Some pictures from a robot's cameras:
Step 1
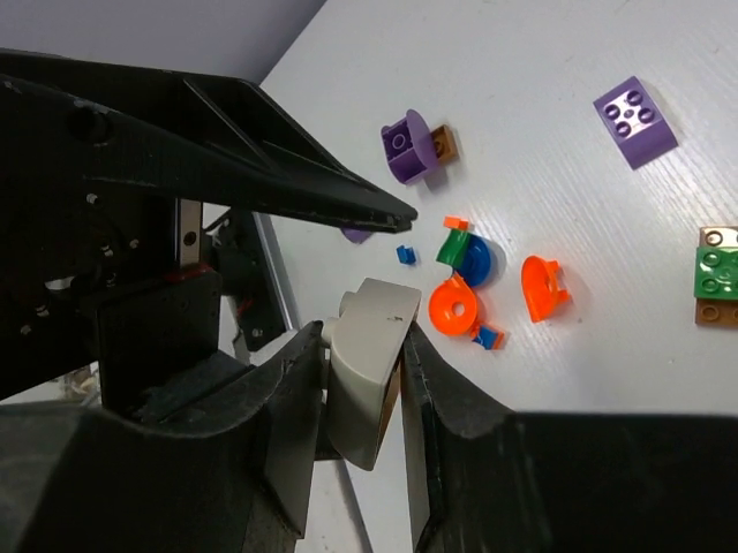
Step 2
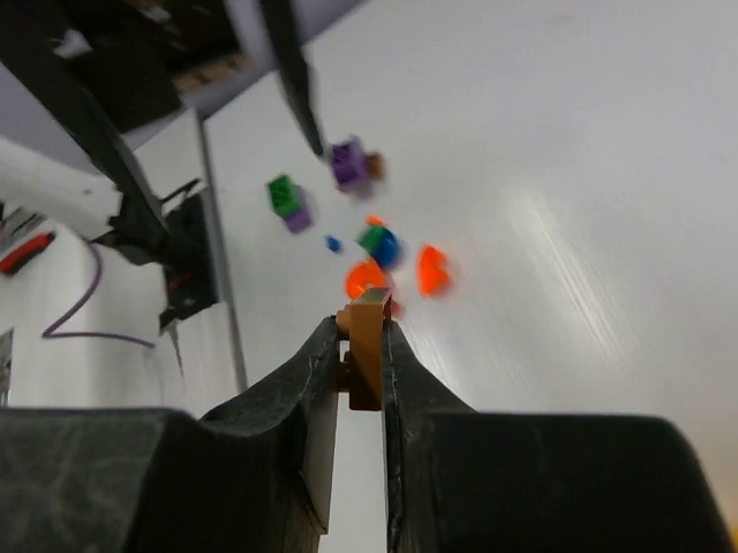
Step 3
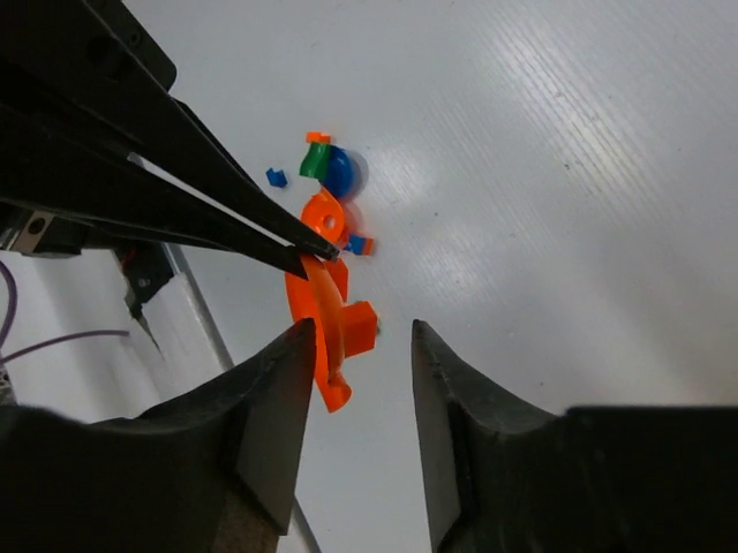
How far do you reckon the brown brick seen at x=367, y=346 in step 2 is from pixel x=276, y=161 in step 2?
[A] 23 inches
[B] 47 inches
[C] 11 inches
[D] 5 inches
[A]
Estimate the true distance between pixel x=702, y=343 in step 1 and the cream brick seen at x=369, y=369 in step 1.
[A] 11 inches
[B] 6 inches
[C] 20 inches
[A]
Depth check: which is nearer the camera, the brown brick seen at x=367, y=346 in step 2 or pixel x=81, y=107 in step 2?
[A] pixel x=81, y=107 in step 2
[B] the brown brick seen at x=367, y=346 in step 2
[B]
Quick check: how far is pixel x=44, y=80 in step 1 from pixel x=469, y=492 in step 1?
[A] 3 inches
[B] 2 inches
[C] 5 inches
[C]
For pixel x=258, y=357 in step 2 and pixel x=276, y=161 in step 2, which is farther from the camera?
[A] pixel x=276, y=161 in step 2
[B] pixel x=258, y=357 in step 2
[A]
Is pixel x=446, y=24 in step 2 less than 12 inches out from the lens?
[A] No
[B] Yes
[A]
